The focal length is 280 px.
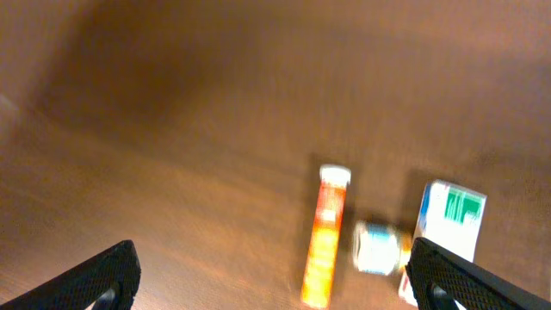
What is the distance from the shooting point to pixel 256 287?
299 mm

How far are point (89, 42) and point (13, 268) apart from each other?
1.057ft

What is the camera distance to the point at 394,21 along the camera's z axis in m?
0.392

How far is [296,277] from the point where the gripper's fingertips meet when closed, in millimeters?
227

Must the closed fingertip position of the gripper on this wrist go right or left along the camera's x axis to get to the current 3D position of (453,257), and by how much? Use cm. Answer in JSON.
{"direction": "right", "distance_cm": 5.0}

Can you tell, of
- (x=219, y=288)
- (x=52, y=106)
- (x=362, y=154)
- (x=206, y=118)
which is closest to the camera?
(x=219, y=288)

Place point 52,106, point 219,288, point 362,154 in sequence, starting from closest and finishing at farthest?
1. point 219,288
2. point 362,154
3. point 52,106

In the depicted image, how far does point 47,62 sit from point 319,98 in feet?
1.353

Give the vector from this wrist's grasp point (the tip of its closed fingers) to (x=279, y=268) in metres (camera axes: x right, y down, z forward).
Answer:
(0.003, 0.089, 0.208)

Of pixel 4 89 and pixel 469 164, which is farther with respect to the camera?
pixel 4 89

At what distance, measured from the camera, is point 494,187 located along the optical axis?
0.311 m

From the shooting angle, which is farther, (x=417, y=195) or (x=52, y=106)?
(x=52, y=106)

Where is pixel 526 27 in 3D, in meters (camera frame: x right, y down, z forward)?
(0.334, -0.171, 0.371)

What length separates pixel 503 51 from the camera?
1.191 ft

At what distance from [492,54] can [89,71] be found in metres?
0.562

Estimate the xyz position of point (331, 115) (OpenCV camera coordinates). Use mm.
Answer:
(69, -50, 354)

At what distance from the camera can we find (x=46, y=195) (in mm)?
352

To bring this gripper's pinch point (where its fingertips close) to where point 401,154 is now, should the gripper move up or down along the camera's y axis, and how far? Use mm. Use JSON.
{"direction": "up", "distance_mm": 35}

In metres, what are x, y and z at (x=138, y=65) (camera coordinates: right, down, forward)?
(-0.202, -0.130, 0.404)

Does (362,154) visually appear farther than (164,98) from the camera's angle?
No

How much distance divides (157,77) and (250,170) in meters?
0.196

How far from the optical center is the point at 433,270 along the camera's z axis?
0.266 feet

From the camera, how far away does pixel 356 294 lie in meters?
0.290

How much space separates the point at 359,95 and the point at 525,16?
25.7 centimetres

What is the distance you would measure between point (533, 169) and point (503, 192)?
47 millimetres

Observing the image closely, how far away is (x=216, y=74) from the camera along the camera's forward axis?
388 millimetres

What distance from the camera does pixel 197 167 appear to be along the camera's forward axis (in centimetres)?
34.7
